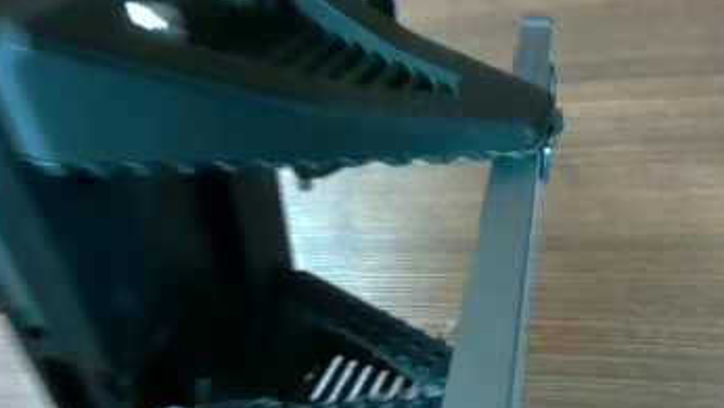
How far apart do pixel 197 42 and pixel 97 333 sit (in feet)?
0.190

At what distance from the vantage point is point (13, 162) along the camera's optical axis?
11.7 centimetres

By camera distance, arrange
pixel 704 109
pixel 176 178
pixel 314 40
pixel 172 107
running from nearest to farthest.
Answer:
pixel 172 107
pixel 314 40
pixel 176 178
pixel 704 109

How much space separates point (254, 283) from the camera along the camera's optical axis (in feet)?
0.592

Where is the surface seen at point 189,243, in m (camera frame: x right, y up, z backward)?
(-0.038, -0.009, -0.160)

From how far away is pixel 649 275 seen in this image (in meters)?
0.335

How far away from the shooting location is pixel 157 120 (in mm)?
110

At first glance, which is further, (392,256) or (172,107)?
(392,256)

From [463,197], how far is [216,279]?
9.27 inches

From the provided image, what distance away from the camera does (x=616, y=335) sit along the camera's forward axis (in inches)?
13.01

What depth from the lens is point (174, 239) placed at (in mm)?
155

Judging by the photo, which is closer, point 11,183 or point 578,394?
point 11,183

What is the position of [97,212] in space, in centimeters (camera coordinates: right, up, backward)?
(-4.7, -0.2, -13.2)

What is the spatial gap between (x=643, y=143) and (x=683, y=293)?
8.7 cm

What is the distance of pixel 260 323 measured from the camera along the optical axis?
18.4 cm

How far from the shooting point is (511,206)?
110 millimetres

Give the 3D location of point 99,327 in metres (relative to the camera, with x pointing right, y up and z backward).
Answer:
(-0.049, -0.024, -0.136)

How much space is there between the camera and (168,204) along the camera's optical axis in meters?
0.151

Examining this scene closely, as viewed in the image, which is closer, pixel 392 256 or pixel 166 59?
pixel 166 59

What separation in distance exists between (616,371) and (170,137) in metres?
0.282

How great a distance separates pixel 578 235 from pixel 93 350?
0.903 ft

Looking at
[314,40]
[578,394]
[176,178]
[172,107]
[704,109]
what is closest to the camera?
[172,107]
